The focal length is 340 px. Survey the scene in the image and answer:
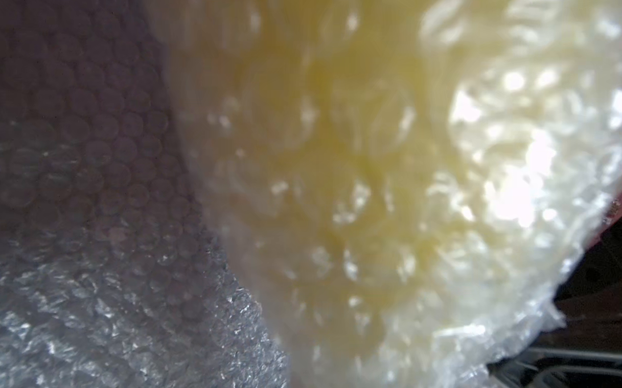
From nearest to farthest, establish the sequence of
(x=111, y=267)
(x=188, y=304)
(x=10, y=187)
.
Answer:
(x=10, y=187)
(x=111, y=267)
(x=188, y=304)

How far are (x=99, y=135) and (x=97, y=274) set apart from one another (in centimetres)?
5.3

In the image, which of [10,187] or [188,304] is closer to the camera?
[10,187]

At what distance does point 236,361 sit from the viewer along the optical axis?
8.09 inches

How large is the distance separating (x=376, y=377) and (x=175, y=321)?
0.13m

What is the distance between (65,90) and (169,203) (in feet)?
0.18

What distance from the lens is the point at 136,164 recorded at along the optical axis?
166 millimetres

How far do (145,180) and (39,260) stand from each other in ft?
0.14

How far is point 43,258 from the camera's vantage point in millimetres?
146

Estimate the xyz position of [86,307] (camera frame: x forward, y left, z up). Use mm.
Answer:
(156, 86, -42)

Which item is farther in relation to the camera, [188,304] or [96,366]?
[188,304]

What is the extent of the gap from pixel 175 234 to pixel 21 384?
0.07 meters

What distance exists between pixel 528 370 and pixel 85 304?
16.4 centimetres

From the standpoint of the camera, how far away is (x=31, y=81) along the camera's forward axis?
14.2cm

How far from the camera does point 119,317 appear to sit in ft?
0.54

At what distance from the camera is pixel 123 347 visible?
16.6cm

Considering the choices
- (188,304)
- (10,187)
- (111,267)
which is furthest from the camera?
(188,304)

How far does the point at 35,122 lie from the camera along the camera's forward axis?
143mm

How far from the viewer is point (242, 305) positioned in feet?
0.68

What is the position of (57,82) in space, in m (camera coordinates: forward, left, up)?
(0.146, 0.090, 0.038)

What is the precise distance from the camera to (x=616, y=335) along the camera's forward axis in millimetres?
83

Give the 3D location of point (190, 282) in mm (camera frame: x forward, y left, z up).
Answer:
(186, 57, -41)
